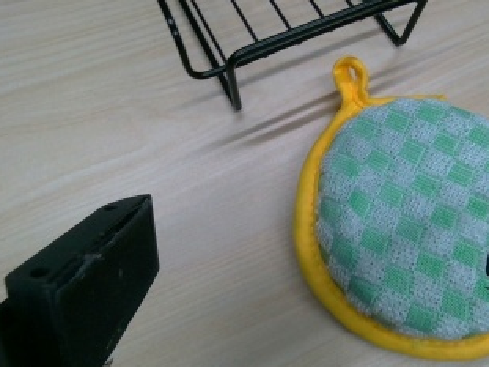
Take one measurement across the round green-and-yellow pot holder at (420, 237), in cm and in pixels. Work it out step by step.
Physical span: about 11.1 cm
Opposite edges: (387, 347), (461, 109)
Apparent span = sqrt((461 - 387)^2 + (347 - 109)^2) = 249 px
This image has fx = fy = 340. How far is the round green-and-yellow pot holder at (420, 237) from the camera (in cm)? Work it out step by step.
Depth = focal length * physical span / apparent span = 340 * 11.1 / 249 = 15.2 cm
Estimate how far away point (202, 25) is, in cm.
20.5
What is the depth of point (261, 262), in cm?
16.3
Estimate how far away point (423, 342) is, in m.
0.140
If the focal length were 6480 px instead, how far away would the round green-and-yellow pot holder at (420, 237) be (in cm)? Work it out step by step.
Depth = focal length * physical span / apparent span = 6480 * 11.1 / 249 = 288.9 cm
